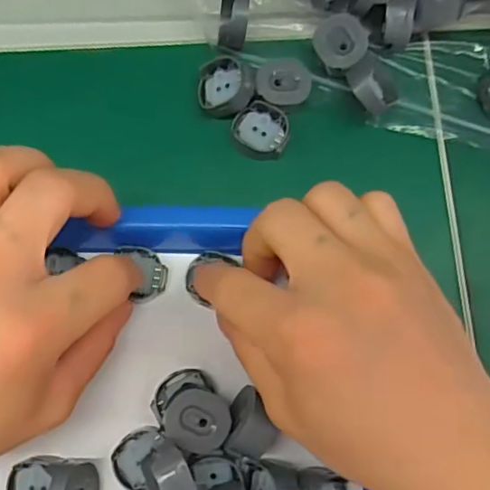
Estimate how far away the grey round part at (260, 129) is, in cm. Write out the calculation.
Endpoints: (261, 100), (261, 159)
Real size ≈ 3.0 cm
Apparent size = 159 − 100 = 59 px
Focal length ≈ 550 px
Distance = focal length × real size / apparent size = 550 × 3.0 / 59 = 28.0 cm
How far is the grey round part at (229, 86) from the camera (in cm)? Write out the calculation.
Endpoints: (225, 55), (225, 117)
Real size ≈ 3.1 cm
Apparent size = 117 − 55 = 62 px
Distance = focal length × real size / apparent size = 550 × 3.1 / 62 = 27.5 cm
